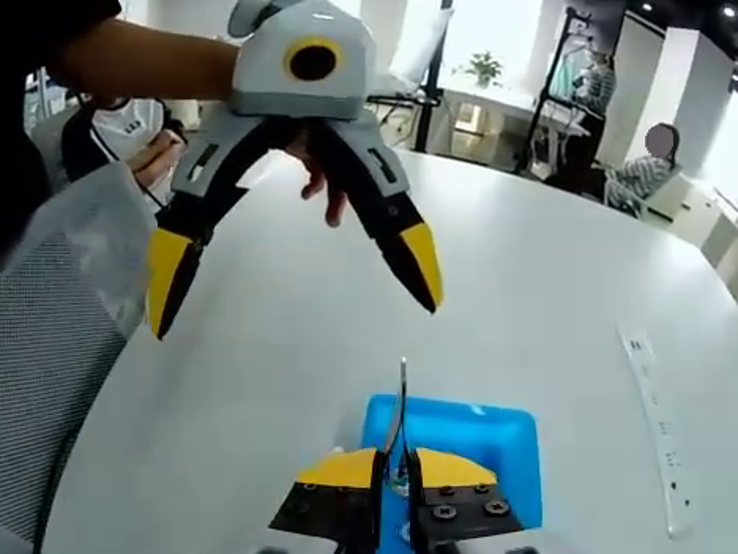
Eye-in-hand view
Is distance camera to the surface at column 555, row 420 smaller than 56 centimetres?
Yes
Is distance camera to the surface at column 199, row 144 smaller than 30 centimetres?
Yes
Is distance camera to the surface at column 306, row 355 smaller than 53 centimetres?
Yes
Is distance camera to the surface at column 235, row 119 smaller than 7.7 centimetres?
No
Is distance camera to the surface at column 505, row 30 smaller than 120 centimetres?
No
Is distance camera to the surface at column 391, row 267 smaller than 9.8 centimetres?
No
